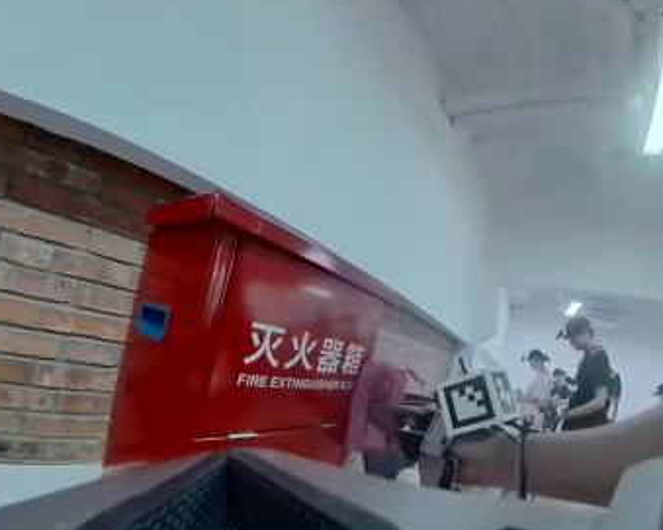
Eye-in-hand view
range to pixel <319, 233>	33.7 in
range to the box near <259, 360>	11.0 in
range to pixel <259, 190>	26.2 in
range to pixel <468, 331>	110.6 in
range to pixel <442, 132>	77.5 in
